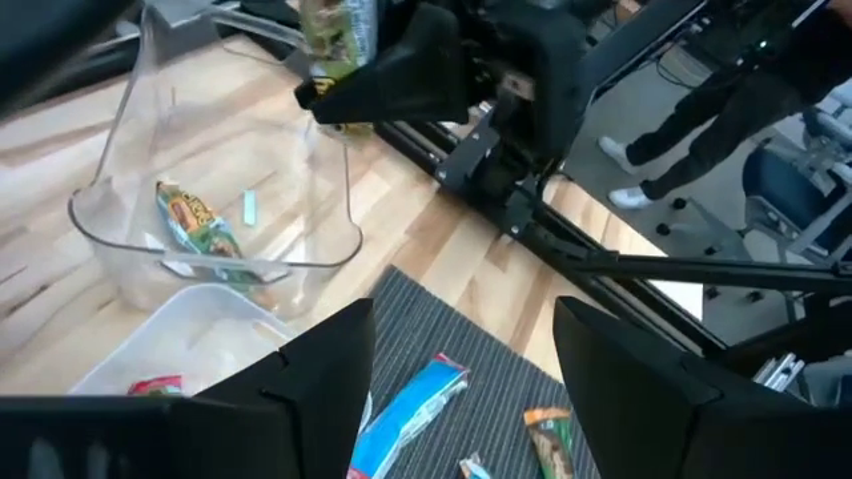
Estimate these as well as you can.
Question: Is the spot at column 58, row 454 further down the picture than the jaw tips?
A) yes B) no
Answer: A

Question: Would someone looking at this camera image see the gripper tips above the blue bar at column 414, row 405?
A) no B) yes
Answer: B

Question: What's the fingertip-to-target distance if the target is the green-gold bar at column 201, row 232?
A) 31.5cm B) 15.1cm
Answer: A

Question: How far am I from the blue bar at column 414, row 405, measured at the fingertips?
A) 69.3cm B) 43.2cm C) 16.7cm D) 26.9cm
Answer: D

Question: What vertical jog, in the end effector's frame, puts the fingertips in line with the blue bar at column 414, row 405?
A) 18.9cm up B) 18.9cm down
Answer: B

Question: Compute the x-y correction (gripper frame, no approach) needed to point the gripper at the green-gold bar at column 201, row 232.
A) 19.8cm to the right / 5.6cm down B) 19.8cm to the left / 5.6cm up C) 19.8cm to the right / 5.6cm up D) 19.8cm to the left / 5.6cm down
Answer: D

